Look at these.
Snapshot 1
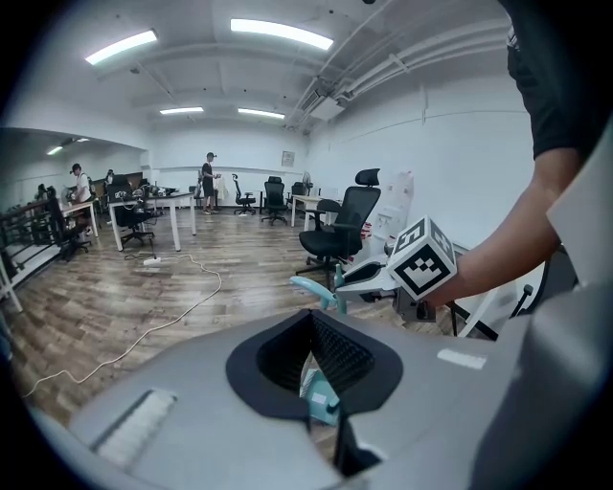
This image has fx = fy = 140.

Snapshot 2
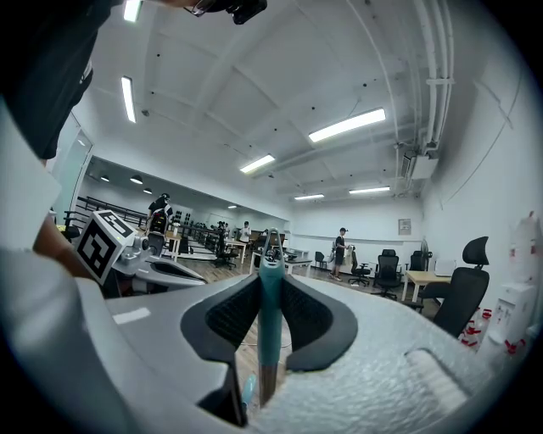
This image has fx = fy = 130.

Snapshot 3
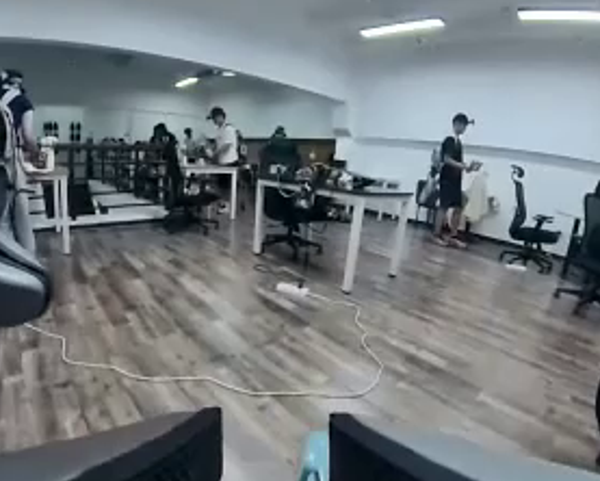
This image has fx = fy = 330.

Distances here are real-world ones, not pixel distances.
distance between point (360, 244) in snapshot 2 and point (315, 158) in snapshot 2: 12.0 feet
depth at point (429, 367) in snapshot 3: 5.2 feet
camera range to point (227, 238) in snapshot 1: 7.5 feet
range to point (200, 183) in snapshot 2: 12.2 feet
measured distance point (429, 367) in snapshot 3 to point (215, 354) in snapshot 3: 3.6 feet
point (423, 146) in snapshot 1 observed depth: 4.4 feet
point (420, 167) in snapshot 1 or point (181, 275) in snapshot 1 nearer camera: Point (181, 275) in snapshot 1
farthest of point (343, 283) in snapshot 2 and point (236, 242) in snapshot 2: Point (236, 242) in snapshot 2
